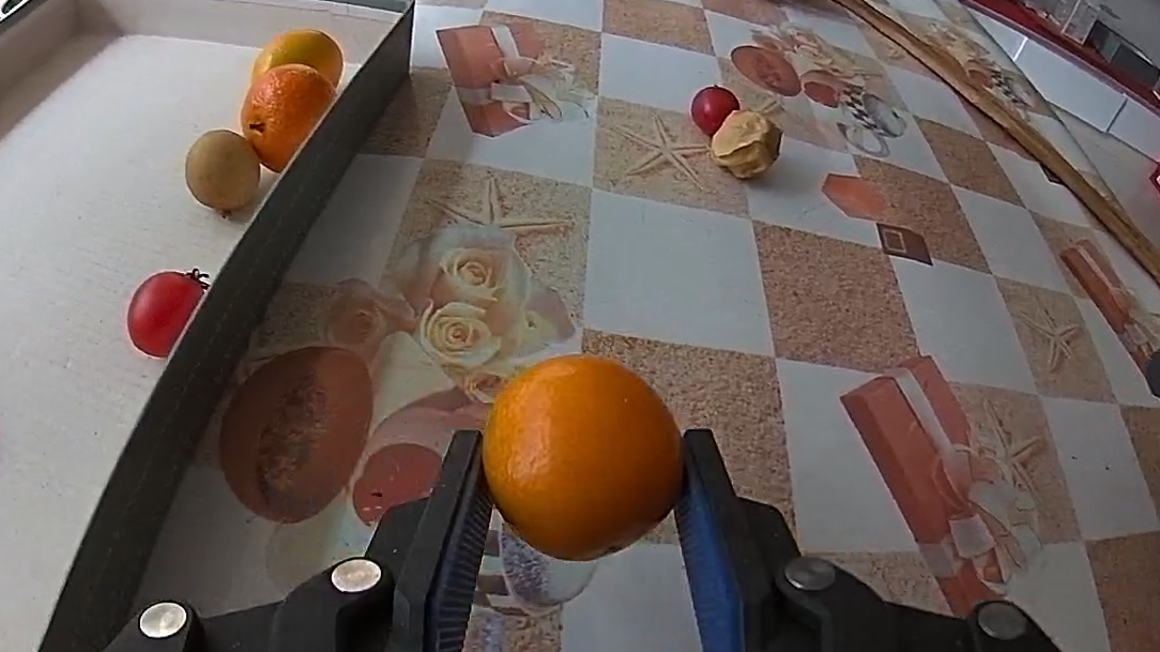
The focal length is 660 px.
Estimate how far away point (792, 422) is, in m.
0.19
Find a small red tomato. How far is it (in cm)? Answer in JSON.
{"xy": [158, 311], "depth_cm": 14.7}
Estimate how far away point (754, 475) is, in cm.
17.3
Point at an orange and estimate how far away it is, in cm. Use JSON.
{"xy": [581, 445], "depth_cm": 9.8}
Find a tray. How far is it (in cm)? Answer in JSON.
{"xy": [16, 199], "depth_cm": 17.8}
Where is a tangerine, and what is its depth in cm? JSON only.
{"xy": [289, 97], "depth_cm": 19.0}
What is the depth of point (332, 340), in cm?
17.6
